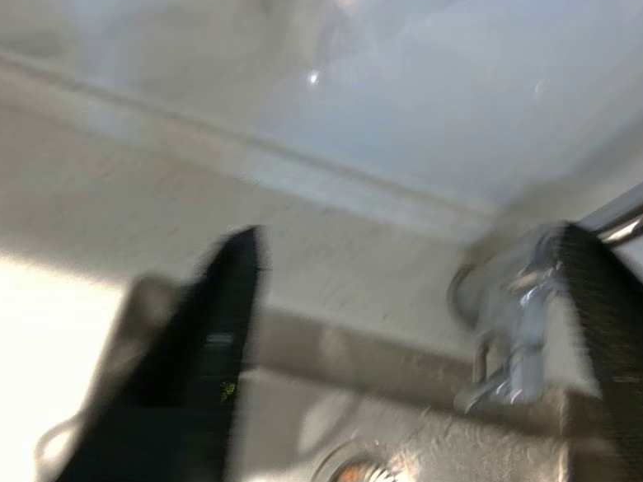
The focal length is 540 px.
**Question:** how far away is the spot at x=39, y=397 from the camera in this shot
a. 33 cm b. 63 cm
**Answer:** a.

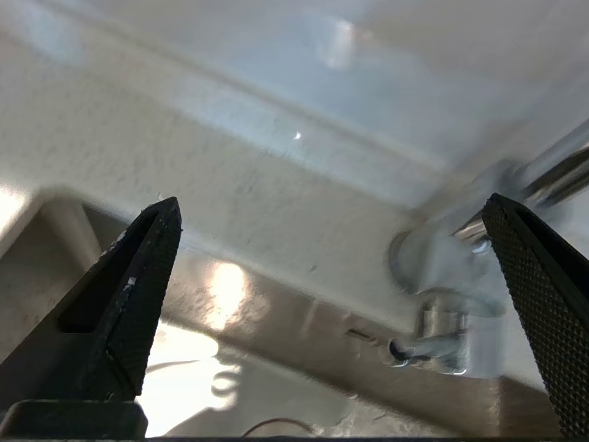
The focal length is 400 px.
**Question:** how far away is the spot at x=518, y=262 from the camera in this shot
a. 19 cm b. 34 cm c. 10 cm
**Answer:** c.

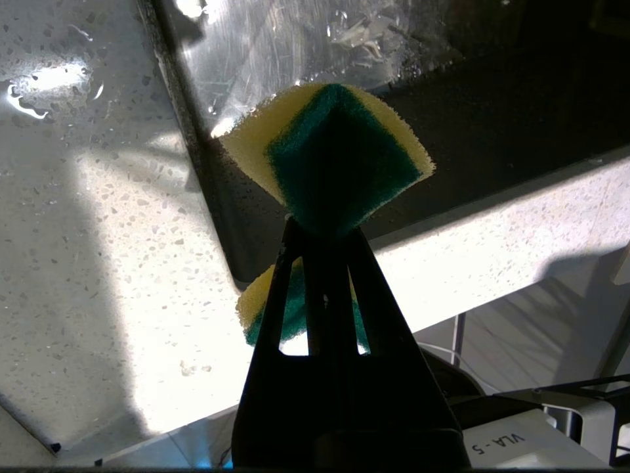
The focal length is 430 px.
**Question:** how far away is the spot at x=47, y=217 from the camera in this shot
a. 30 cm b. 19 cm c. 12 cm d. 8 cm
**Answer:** b.

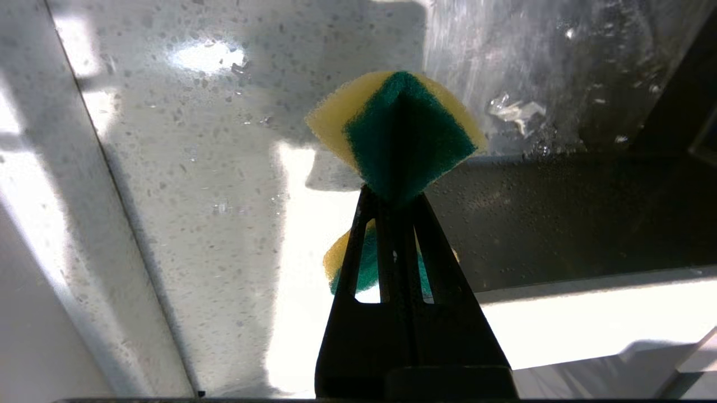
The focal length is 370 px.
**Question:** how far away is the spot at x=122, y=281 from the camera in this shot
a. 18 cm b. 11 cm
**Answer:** a.

